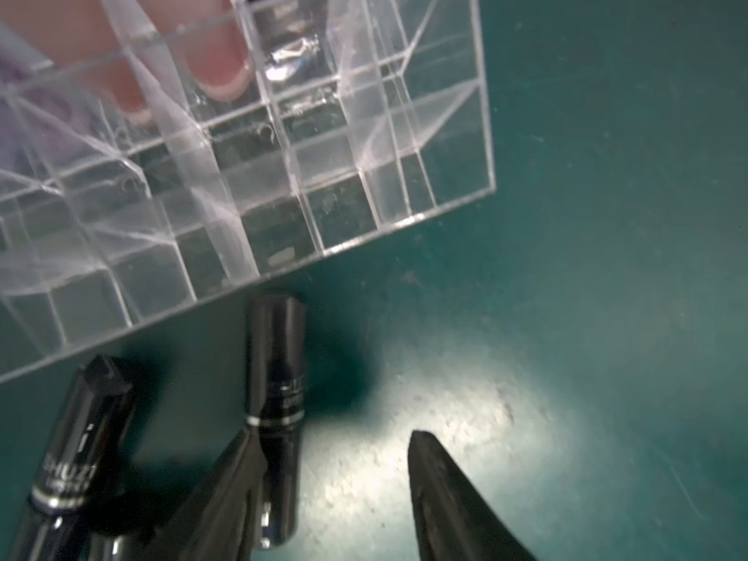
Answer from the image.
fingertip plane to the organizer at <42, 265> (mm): 35
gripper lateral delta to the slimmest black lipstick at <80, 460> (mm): 78 to the left
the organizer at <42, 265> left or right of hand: left
